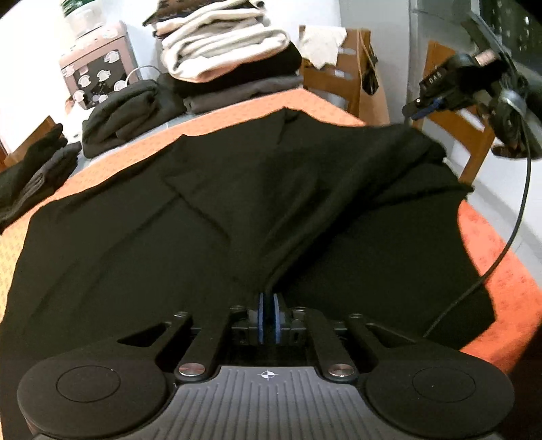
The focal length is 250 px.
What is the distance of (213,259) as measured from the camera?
0.700 feet

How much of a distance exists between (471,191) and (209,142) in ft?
1.17

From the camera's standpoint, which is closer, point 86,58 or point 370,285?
point 370,285

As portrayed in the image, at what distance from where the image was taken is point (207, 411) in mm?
43

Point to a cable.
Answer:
[513, 237]

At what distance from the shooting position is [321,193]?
0.728 ft

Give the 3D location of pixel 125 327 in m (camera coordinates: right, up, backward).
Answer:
(-0.118, -0.076, -0.177)

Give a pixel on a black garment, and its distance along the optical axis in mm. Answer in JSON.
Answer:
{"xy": [169, 220], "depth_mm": 255}

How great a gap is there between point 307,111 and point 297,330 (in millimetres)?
396

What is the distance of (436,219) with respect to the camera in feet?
0.67

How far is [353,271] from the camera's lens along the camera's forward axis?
181mm

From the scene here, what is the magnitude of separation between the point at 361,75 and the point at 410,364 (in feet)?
3.30

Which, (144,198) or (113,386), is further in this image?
(144,198)

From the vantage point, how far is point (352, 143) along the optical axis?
28.0cm

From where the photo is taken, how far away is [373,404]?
0.143ft

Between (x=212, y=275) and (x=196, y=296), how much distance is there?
0.074 feet

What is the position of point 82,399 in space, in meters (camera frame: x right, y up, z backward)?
(-0.043, -0.038, -0.037)

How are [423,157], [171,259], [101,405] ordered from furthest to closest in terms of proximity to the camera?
[423,157], [171,259], [101,405]

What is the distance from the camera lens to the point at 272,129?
0.34 m
